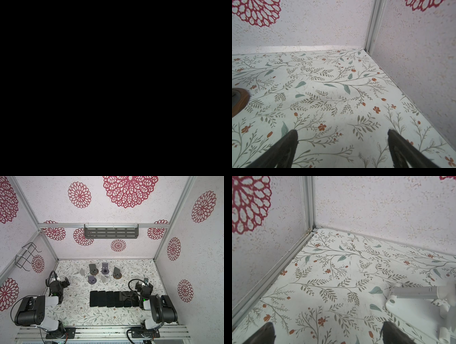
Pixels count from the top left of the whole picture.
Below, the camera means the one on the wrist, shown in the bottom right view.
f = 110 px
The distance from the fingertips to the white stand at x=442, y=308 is 232 mm.
